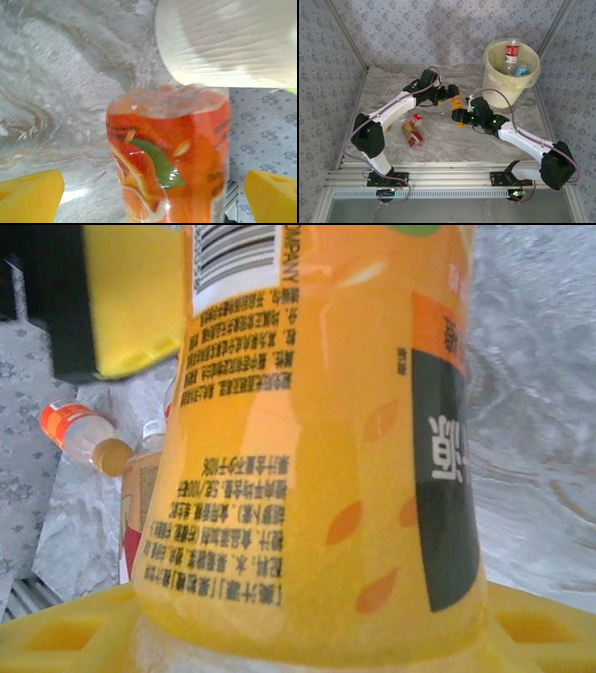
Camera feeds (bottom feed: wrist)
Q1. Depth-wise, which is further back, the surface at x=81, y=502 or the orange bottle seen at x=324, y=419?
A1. The surface at x=81, y=502

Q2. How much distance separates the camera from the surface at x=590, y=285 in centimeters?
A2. 20.7 cm

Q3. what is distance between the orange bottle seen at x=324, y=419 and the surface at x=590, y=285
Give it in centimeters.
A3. 22.3 cm

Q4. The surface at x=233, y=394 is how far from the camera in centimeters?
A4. 6.5 cm

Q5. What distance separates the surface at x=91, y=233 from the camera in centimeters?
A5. 13.5 cm

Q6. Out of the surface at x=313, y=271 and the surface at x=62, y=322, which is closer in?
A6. The surface at x=313, y=271

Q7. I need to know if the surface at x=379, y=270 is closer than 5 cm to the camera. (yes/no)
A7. No

